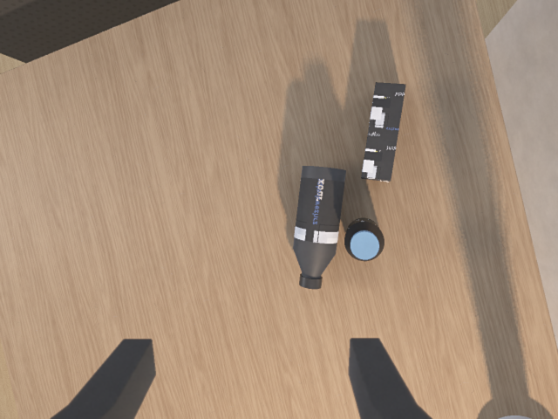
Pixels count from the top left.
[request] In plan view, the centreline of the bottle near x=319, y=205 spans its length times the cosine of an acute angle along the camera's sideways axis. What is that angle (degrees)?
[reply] 84 degrees.
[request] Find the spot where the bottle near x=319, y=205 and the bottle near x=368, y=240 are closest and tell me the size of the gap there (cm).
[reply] 1 cm.
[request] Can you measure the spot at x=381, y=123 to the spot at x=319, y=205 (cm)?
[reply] 12 cm.
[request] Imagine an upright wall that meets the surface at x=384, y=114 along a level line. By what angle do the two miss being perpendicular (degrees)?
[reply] 0 degrees.
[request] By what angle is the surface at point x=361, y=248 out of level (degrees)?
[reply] 0 degrees.
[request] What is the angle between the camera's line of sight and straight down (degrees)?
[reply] 13 degrees.
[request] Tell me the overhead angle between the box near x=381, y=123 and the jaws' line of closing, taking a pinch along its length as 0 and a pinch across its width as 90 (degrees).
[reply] 82 degrees.
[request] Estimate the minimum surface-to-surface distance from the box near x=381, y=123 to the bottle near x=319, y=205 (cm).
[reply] 2 cm.
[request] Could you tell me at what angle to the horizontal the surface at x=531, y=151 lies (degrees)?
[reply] 90 degrees.
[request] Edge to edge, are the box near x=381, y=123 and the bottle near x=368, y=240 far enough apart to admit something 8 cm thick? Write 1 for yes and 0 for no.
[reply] 0
